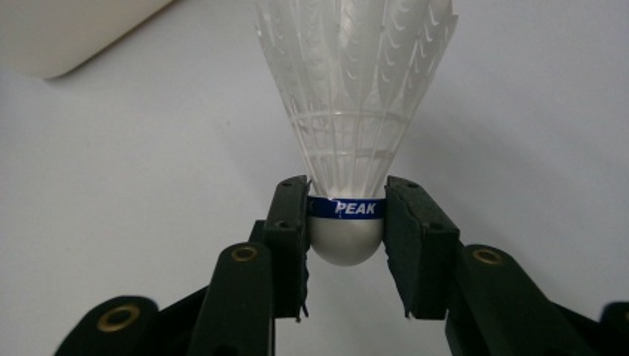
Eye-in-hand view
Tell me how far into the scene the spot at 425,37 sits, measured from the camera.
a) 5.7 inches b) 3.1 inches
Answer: b) 3.1 inches
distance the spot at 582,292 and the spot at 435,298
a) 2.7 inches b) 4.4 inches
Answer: b) 4.4 inches
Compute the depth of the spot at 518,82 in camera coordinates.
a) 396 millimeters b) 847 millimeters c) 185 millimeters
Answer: c) 185 millimeters
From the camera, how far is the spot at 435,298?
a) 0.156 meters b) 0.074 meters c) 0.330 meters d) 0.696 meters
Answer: b) 0.074 meters
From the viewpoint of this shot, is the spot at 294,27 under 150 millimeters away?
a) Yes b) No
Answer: a) Yes
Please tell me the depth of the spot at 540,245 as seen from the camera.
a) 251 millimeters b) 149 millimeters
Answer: b) 149 millimeters
